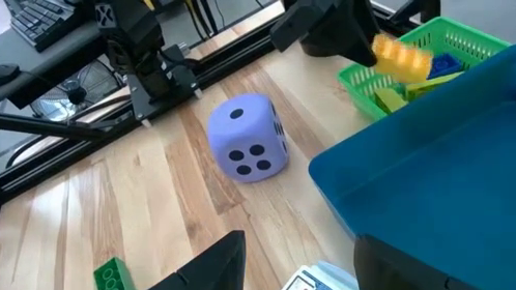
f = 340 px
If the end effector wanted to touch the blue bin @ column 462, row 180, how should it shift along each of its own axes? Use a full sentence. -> The TCP reaches the blue bin @ column 462, row 180 after a tool-frame translation of 18.2 centimeters to the right, 5.4 centimeters down and 21.8 centimeters forward.
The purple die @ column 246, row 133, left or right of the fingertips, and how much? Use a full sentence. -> In the left-right direction, the purple die @ column 246, row 133 is displaced from the claw by 3.6 centimeters to the left.
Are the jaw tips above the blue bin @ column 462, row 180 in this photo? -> No.
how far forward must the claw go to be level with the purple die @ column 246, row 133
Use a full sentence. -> For the fingertips to be even with the purple die @ column 246, row 133, the arm must advance 27.1 centimeters.
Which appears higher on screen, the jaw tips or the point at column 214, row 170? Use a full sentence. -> In the picture, the point at column 214, row 170 appears higher than the jaw tips.
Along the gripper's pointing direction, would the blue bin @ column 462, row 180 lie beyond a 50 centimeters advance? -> No
